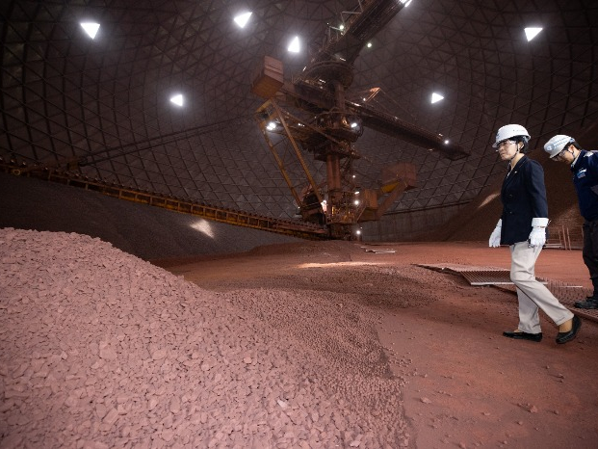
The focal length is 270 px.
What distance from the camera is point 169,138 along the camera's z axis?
2228 centimetres

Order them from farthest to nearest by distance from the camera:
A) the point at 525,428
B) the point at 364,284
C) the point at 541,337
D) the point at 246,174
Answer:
1. the point at 246,174
2. the point at 364,284
3. the point at 541,337
4. the point at 525,428

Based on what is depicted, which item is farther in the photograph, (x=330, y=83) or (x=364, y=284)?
(x=330, y=83)

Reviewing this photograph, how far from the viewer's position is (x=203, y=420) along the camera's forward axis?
43.2 inches

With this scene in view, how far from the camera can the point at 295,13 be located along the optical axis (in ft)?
68.0

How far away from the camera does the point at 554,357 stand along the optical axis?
6.13 feet

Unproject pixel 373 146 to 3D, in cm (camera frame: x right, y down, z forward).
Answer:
(776, -808, 2800)

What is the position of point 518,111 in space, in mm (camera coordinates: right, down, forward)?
(16498, -8482, 20011)

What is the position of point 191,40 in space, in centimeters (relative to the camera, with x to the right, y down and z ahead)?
(-801, -1361, 2002)

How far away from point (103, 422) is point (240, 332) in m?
0.82

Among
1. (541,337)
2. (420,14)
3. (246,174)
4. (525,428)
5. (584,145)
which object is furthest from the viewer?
(246,174)

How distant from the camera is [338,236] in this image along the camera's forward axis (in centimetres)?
1518

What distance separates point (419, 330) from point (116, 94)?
81.6 ft

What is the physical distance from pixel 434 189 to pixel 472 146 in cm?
445

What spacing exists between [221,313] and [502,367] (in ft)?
6.34

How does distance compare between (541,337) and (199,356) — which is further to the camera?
(541,337)

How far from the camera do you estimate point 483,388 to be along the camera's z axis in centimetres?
154

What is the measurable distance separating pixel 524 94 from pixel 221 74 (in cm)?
2362

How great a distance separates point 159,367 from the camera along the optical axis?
1313 millimetres

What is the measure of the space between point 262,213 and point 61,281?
2541 cm

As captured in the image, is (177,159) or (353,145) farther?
(353,145)

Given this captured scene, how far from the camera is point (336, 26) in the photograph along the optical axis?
16.5 metres

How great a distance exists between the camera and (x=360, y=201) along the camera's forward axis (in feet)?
49.5
